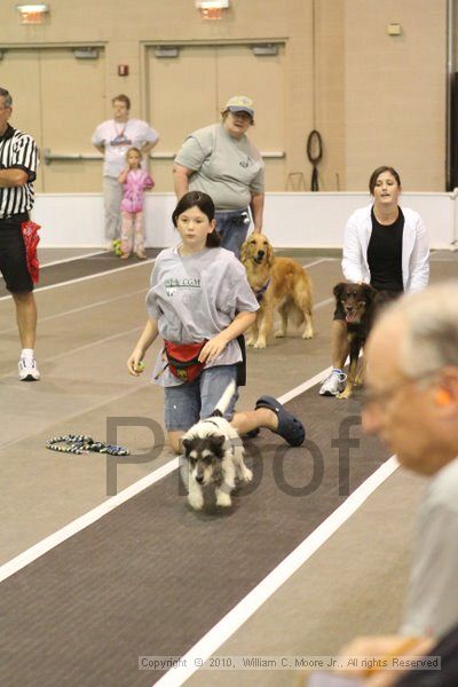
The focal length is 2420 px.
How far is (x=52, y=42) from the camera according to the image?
3621 cm

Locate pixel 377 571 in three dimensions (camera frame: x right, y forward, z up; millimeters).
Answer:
(528, 8639, -814)

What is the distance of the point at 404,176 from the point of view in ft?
108

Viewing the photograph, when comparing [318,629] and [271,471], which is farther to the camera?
[271,471]

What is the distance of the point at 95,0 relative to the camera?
35818 mm

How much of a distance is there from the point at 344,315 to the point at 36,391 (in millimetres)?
1921

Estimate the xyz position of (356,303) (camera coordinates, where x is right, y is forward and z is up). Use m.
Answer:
(0.73, 13.78, 0.22)

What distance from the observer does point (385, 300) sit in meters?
13.7

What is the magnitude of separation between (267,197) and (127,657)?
72.1ft

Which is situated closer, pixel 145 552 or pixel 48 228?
pixel 145 552

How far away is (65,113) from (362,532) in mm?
27793

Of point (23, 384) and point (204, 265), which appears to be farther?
point (23, 384)

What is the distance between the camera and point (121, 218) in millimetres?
28885

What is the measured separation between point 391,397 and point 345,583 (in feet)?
16.1

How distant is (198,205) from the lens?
35.5 ft

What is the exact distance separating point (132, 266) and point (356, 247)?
41.6 ft

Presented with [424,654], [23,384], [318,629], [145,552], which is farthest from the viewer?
[23,384]

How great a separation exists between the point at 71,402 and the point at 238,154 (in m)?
2.61

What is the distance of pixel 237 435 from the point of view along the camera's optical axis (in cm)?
1031

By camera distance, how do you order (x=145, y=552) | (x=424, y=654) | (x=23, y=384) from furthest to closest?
(x=23, y=384), (x=145, y=552), (x=424, y=654)

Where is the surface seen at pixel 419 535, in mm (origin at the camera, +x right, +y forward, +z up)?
(279, 3549, -281)

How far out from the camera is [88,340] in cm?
1774

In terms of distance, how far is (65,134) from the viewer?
1452 inches
